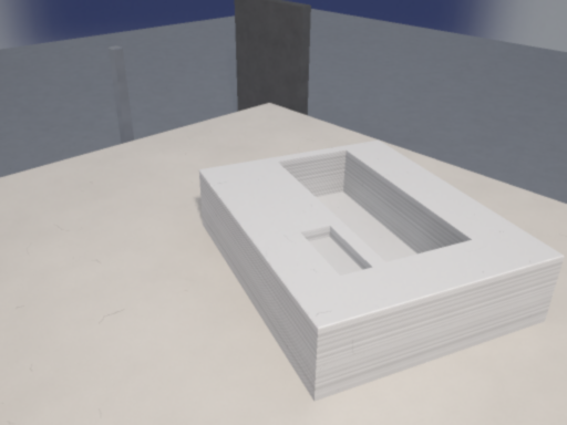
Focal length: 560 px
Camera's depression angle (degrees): 29
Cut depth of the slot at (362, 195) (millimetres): 33
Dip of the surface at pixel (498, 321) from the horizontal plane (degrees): 90
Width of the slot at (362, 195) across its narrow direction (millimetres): 53
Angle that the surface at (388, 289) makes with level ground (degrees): 0
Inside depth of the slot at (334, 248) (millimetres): 7
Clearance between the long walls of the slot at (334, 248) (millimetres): 18
